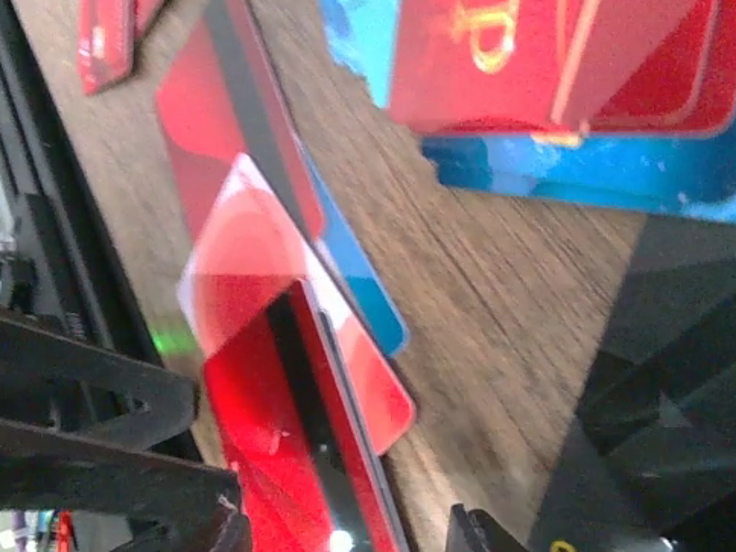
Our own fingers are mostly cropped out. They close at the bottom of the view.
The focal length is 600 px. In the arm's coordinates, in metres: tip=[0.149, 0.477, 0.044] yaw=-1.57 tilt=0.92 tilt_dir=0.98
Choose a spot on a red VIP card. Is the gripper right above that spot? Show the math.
Red VIP card: at (107, 6)
Where the gripper would land: (449, 513)
Gap right in the image ≈ -0.144 m
Gap up in the image ≈ 0.155 m
Image right, in the arm's axes = (cos(yaw), sin(yaw)) = (cos(-1.57), sin(-1.57)) = (0.001, -1.000)
Image up, in the arm's axes = (-sin(yaw), cos(yaw)) = (1.000, 0.001)
Move = gap right × image right + gap up × image up = -0.144 × (0.001, -1.000) + 0.155 × (1.000, 0.001) = (0.155, 0.144) m
Target = tip + move = (0.149, 0.477) + (0.155, 0.144) = (0.304, 0.621) m
Distance to move = √(0.155² + 0.144²) = 0.212 m
Lined up (within 0.02 m)? 0.212 ≥ 0.02, so no
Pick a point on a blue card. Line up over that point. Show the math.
Blue card: at (732, 177)
Where the gripper would land: (449, 513)
Gap right in the image ≈ 0.049 m
Gap up in the image ≈ 0.053 m
Image right, in the arm's axes = (cos(yaw), sin(yaw)) = (cos(-1.57), sin(-1.57)) = (0.001, -1.000)
Image up, in the arm's axes = (-sin(yaw), cos(yaw)) = (1.000, 0.001)
Move = gap right × image right + gap up × image up = 0.049 × (0.001, -1.000) + 0.053 × (1.000, 0.001) = (0.053, -0.049) m
Target = tip + move = (0.149, 0.477) + (0.053, -0.049) = (0.202, 0.428) m
Distance to move = √(0.053² + (-0.049)²) = 0.072 m
Lined up to begin with (within 0.02 m)? 0.072 ≥ 0.02, so no
